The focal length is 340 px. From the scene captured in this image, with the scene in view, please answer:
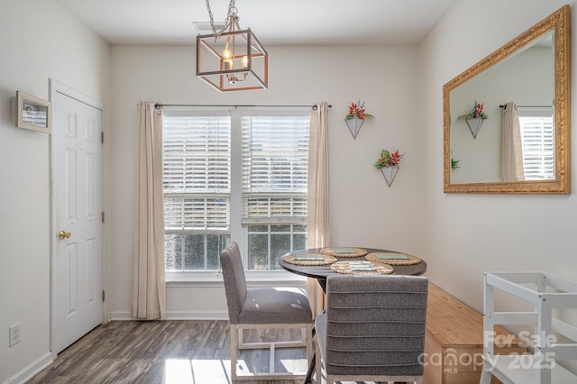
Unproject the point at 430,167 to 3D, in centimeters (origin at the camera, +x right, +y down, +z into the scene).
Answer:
(134, -23, 323)

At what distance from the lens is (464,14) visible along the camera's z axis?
263 centimetres

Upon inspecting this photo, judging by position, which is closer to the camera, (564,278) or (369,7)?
(564,278)

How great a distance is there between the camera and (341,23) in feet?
10.1

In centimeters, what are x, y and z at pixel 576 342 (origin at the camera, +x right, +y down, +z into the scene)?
(125, 65, 149)

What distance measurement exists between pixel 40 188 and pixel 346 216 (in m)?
2.64

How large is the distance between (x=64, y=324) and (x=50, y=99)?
1795 mm

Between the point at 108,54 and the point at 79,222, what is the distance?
1737 mm

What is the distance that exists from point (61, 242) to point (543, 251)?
3.31m

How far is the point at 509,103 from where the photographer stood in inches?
79.5

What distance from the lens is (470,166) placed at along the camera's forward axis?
2.49 meters

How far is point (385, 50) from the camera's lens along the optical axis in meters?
3.52

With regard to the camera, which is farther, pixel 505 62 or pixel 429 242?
pixel 429 242

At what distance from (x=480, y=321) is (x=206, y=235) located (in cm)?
254

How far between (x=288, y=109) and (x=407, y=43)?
138 centimetres

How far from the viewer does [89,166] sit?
3166 mm

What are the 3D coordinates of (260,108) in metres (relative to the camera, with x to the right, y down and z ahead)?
(-0.29, -0.86, 3.51)

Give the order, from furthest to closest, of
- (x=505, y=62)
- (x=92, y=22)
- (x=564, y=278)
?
(x=92, y=22) > (x=505, y=62) > (x=564, y=278)

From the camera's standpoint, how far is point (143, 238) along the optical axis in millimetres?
3375

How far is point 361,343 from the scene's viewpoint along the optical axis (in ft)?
5.58

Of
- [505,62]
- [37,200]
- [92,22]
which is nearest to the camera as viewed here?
[505,62]

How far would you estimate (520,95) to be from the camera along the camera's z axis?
1.94 m

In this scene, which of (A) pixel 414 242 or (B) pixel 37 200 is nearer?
(B) pixel 37 200
